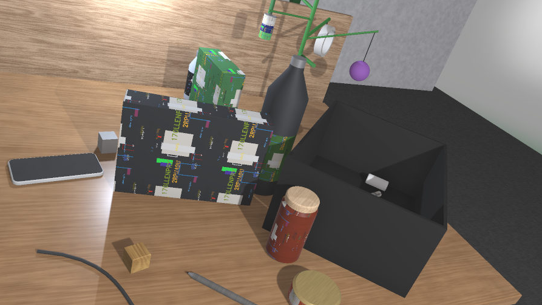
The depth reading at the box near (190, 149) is 0.791 m.
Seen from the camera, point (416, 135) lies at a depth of 1.053 m.
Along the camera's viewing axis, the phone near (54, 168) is 0.808 m out.
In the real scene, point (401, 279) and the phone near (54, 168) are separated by 0.691 m, point to point.
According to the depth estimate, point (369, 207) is 0.735 m from the camera.
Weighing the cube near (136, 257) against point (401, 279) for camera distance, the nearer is the cube near (136, 257).
